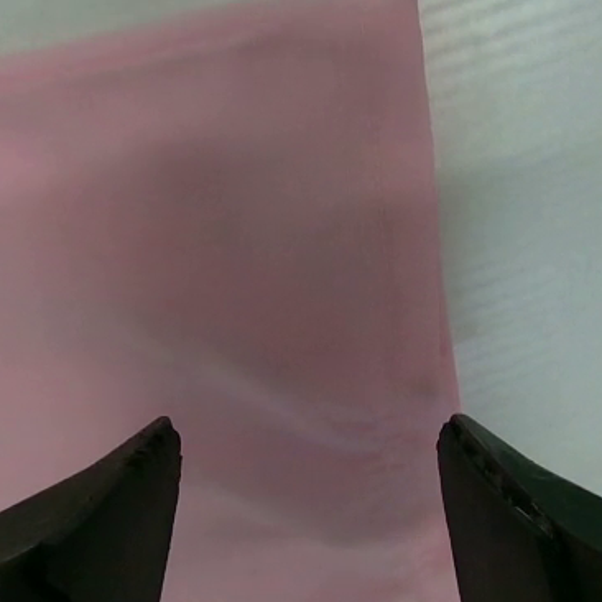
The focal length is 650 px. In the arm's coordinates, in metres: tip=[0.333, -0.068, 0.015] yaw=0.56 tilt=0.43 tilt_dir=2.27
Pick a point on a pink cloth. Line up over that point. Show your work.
Pink cloth: at (51, 250)
Where the gripper would land: (303, 374)
Gap right in the picture ≈ -0.062 m
Gap up in the picture ≈ 0.035 m
Picture right, in the arm's axes = (cos(yaw), sin(yaw)) = (cos(0.56), sin(0.56)) = (0.847, 0.531)
Picture up, in the arm's axes = (-sin(yaw), cos(yaw)) = (-0.531, 0.847)
Move = gap right * picture right + gap up * picture up = -0.062 * (0.847, 0.531) + 0.035 * (-0.531, 0.847) = (-0.071, -0.003) m
New position = tip + move = (0.333, -0.068) + (-0.071, -0.003) = (0.262, -0.071) m
Distance to move = sqrt((-0.071)^2 + (-0.003)^2) = 0.071 m
Already lined up (within 0.02 m)? 0.071 >= 0.02, so no
